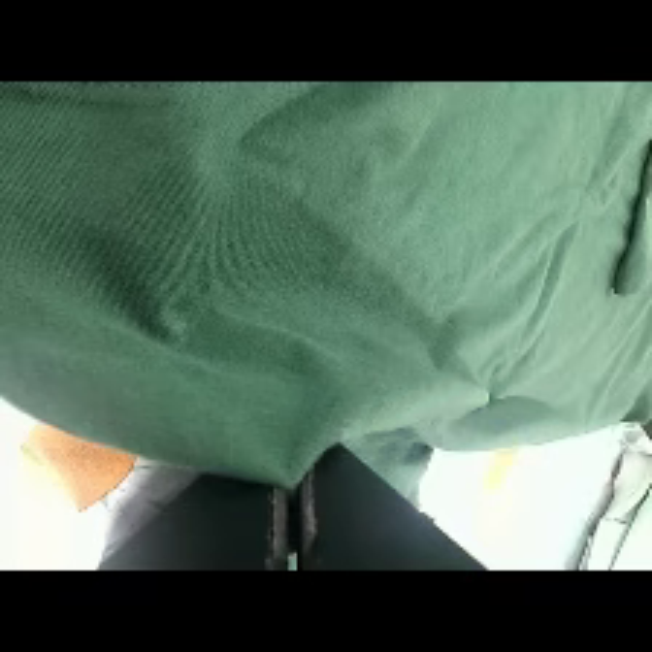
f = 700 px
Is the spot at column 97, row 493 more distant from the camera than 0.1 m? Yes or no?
Yes

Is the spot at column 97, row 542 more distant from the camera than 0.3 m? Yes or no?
No

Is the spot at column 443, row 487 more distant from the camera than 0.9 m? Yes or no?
No

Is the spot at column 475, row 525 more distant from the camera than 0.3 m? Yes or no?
Yes

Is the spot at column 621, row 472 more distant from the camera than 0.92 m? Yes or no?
No

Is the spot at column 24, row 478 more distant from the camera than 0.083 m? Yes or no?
Yes

